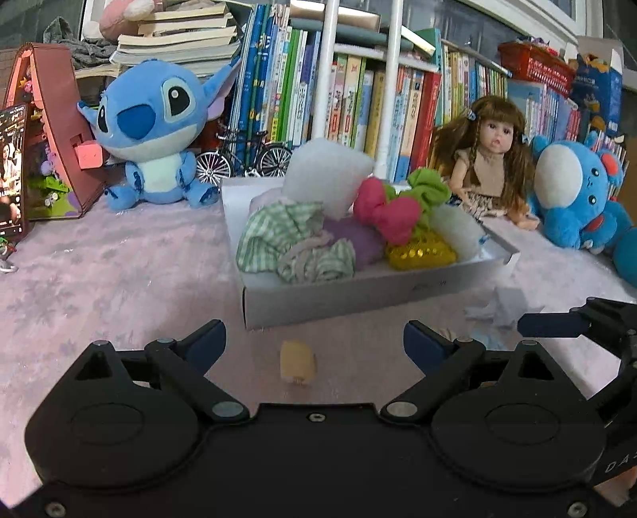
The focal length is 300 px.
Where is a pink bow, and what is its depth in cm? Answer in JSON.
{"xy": [394, 218], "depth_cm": 23.3}
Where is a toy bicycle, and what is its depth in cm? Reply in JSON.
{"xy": [270, 160], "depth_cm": 43.8}
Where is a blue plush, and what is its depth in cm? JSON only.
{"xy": [155, 108], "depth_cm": 25.0}
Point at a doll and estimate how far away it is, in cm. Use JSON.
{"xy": [483, 146], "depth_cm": 42.8}
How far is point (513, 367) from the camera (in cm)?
6.8
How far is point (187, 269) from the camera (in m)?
0.234
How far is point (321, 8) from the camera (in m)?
0.367
